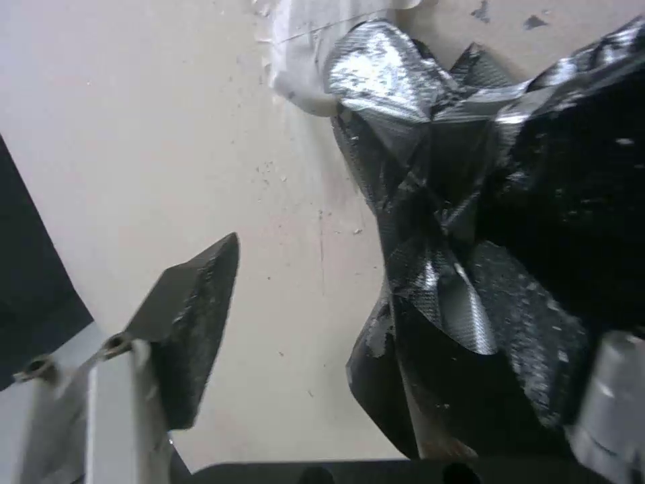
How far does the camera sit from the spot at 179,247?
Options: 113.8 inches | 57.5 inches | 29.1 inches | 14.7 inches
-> 14.7 inches
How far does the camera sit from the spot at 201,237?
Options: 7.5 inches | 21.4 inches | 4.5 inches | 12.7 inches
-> 12.7 inches
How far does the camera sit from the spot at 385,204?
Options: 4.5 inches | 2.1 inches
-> 4.5 inches
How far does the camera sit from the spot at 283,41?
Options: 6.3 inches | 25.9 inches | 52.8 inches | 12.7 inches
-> 6.3 inches
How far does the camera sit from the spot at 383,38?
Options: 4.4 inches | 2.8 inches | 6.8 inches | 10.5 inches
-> 4.4 inches
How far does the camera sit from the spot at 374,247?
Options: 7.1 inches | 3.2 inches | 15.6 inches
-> 7.1 inches
